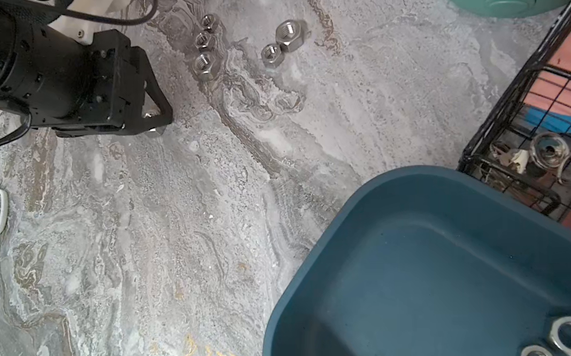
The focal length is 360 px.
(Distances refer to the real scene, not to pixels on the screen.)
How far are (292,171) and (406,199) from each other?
10.0 centimetres

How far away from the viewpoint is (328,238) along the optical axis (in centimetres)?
21.4

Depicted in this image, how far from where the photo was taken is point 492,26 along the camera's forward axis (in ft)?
0.988

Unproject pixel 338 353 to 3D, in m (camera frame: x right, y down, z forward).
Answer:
(0.036, 0.116, 0.248)

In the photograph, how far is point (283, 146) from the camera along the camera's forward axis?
317 millimetres

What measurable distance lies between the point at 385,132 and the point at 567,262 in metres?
0.142

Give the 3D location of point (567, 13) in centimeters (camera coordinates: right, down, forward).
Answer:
(14.3, -7.7, 20.0)

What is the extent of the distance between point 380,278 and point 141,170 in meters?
0.242

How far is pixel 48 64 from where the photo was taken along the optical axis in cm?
23.0

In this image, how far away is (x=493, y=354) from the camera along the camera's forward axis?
227mm

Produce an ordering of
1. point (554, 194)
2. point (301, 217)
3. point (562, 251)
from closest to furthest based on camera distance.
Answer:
point (562, 251), point (554, 194), point (301, 217)

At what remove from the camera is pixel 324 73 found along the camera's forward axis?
0.330 metres

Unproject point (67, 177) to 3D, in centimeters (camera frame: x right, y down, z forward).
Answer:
(-23.6, 0.0, 37.3)

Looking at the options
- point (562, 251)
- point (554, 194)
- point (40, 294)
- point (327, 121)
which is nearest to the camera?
point (562, 251)

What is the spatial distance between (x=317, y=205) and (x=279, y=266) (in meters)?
0.055

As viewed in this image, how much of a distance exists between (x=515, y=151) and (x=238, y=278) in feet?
0.709

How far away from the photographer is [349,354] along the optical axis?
0.247 meters

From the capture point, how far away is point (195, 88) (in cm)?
36.4

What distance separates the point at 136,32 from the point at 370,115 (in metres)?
0.285

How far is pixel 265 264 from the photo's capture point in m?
0.286

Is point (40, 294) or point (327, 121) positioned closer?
point (327, 121)

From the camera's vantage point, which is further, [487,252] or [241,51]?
[241,51]

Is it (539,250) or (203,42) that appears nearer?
(539,250)
